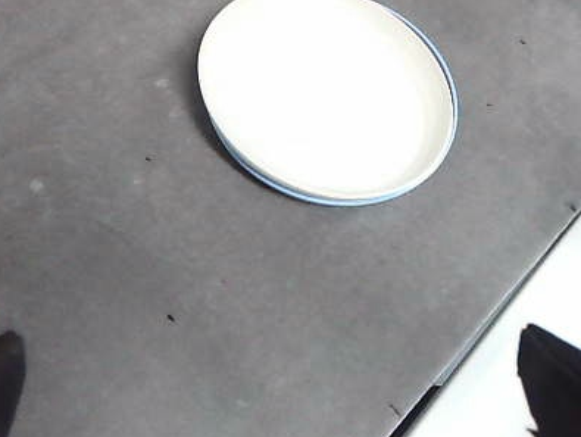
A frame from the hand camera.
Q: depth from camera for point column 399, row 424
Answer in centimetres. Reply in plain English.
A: Measured from the camera, point column 399, row 424 is 44.7cm away.
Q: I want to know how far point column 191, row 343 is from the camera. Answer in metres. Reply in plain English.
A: Point column 191, row 343 is at a depth of 0.442m.
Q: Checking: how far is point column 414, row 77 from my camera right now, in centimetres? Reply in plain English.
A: The estimated depth of point column 414, row 77 from the camera is 54.3cm.
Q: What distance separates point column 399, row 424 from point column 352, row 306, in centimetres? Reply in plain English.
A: The vector from point column 399, row 424 to point column 352, row 306 has a length of 8.2cm.
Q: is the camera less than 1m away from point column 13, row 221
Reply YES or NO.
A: YES.
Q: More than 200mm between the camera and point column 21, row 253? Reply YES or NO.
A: YES.
